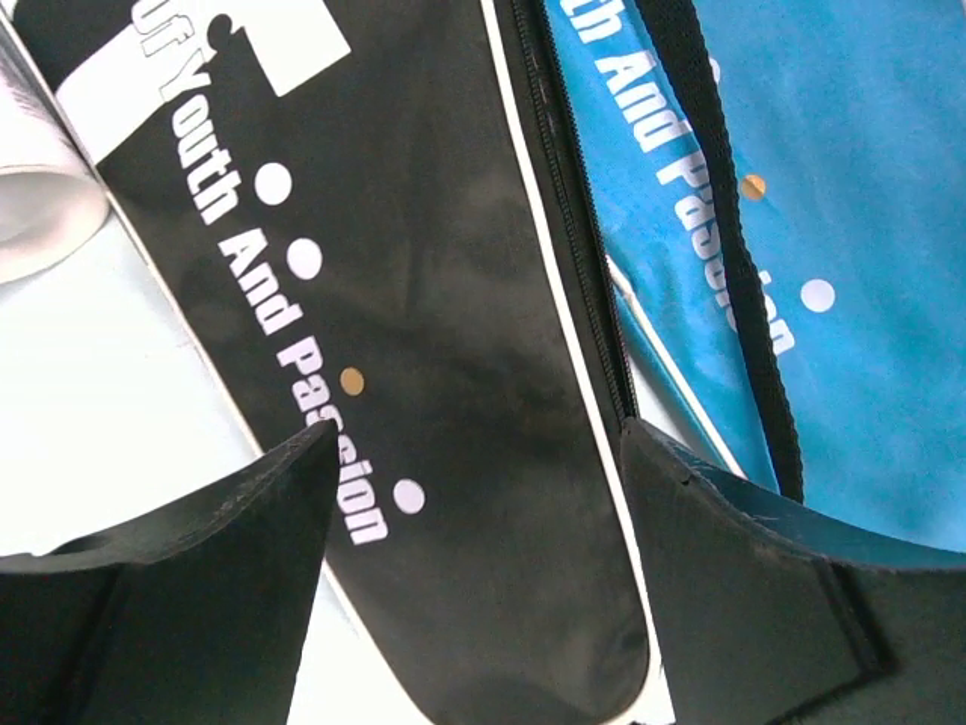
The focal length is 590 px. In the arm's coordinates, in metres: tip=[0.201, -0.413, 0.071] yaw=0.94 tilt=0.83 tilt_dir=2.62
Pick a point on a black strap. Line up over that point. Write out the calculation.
Black strap: at (692, 68)
Going straight down, the gripper lands at: (493, 421)
Error right in the picture ~ 0.060 m
Error up in the picture ~ 0.106 m
Picture right, in the arm's axes = (cos(yaw), sin(yaw)) = (cos(0.94), sin(0.94)) = (0.590, 0.808)
Picture up, in the arm's axes = (-sin(yaw), cos(yaw)) = (-0.808, 0.590)
Move = error right * picture right + error up * picture up = 0.060 * (0.590, 0.808) + 0.106 * (-0.808, 0.590) = (-0.050, 0.111) m
Target = tip + move = (0.201, -0.413) + (-0.050, 0.111) = (0.151, -0.302) m
Distance to move = sqrt((-0.050)**2 + 0.111**2) = 0.122 m
Lined up to begin with (within 0.02 m)? 0.122 >= 0.02, so no
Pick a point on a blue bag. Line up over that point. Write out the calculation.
Blue bag: at (842, 91)
Going straight down, the gripper lands at: (493, 421)
Error right in the picture ~ 0.104 m
Error up in the picture ~ 0.097 m
Picture right, in the arm's axes = (cos(yaw), sin(yaw)) = (cos(0.94), sin(0.94)) = (0.590, 0.808)
Picture up, in the arm's axes = (-sin(yaw), cos(yaw)) = (-0.808, 0.590)
Move = error right * picture right + error up * picture up = 0.104 * (0.590, 0.808) + 0.097 * (-0.808, 0.590) = (-0.017, 0.141) m
Target = tip + move = (0.201, -0.413) + (-0.017, 0.141) = (0.184, -0.272) m
Distance to move = sqrt((-0.017)**2 + 0.141**2) = 0.142 m
Lined up to begin with (within 0.02 m)? 0.142 >= 0.02, so no
